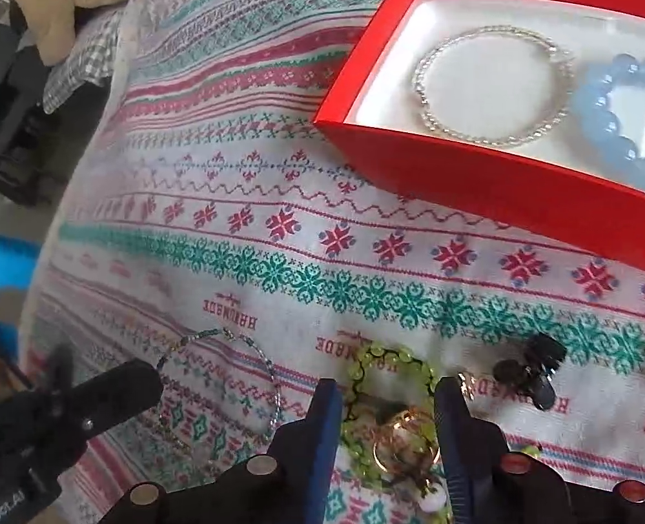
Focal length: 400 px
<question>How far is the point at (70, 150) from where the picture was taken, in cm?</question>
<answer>147 cm</answer>
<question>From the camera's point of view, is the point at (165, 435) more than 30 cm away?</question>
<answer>No</answer>
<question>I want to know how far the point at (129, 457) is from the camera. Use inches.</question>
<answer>8 in</answer>
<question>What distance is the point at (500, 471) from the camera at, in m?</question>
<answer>0.07 m</answer>
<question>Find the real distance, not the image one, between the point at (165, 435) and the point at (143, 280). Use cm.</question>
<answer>9 cm</answer>
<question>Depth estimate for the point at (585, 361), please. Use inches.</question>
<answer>4 in</answer>
